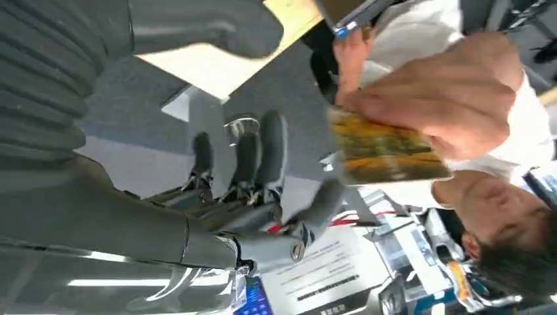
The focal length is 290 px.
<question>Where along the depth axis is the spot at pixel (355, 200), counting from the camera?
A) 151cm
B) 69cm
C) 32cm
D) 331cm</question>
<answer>D) 331cm</answer>
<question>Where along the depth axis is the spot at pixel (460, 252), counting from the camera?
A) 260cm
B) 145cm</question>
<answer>B) 145cm</answer>
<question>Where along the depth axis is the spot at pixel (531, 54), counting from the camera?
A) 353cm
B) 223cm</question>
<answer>B) 223cm</answer>
